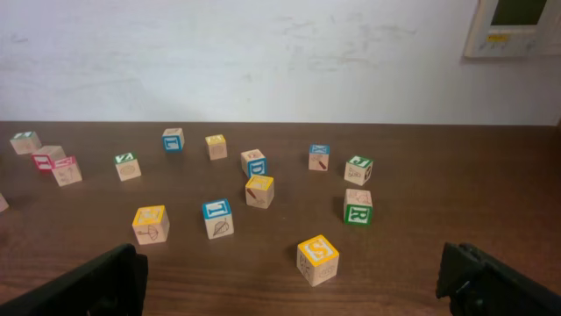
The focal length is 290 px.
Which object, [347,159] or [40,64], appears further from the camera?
[40,64]

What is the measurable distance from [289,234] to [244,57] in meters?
0.37

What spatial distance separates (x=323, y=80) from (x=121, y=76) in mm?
416

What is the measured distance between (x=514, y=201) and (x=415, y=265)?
206 mm

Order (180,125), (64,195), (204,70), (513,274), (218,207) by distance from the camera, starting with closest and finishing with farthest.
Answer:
(513,274), (218,207), (64,195), (204,70), (180,125)

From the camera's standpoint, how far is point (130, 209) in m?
0.38

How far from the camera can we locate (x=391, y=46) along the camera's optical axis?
0.53m

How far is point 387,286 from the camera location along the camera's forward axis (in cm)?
27.1

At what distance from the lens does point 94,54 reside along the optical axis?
1.859 ft

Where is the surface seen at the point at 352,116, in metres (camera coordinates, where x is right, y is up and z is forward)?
(0.160, 0.087, 0.608)

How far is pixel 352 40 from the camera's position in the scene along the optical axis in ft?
1.74

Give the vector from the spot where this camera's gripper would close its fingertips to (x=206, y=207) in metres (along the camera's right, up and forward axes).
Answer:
(-0.082, -0.023, 0.231)

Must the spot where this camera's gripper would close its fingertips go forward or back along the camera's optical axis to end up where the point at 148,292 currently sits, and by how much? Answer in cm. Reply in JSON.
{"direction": "forward", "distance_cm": 17.3}

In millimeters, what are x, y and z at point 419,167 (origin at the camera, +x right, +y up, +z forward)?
(229, -17, 458)

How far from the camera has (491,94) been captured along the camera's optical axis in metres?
0.57

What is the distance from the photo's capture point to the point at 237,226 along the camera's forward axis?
0.34 m

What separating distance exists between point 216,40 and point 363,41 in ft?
0.91

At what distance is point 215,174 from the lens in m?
0.45

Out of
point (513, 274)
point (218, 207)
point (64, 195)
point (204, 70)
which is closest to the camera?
point (513, 274)

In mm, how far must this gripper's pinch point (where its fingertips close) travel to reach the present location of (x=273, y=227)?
253

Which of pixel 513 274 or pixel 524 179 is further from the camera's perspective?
pixel 524 179

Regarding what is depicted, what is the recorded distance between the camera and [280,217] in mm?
358

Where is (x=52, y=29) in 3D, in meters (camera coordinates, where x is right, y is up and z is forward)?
(-0.438, 0.247, 0.546)

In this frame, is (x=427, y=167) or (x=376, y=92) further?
(x=376, y=92)

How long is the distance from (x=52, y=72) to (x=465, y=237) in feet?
2.58

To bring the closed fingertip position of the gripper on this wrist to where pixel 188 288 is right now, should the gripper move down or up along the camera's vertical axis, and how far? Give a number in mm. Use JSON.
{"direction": "down", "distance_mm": 91}

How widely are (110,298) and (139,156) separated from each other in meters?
0.47
